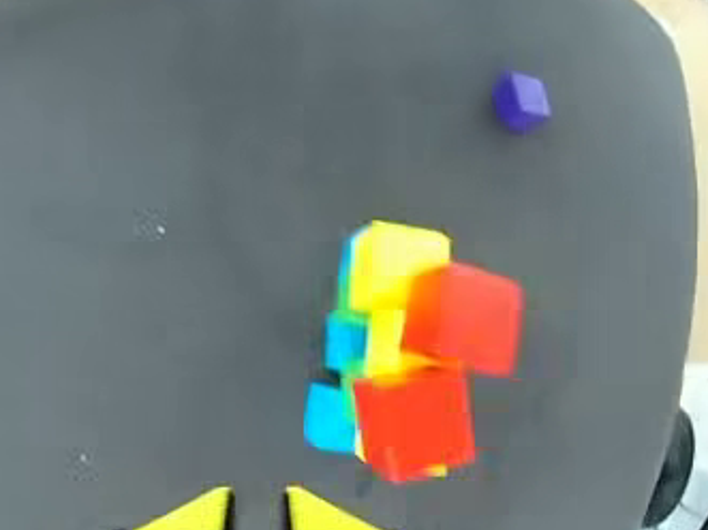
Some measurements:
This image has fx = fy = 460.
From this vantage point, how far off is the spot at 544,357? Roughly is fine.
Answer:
The z-distance from the camera to the spot at 544,357 is 28 centimeters.
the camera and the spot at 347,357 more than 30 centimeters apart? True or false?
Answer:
false
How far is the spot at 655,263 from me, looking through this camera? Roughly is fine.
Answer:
The distance from the camera to the spot at 655,263 is 33 centimeters.
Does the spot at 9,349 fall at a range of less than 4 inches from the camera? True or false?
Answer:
false
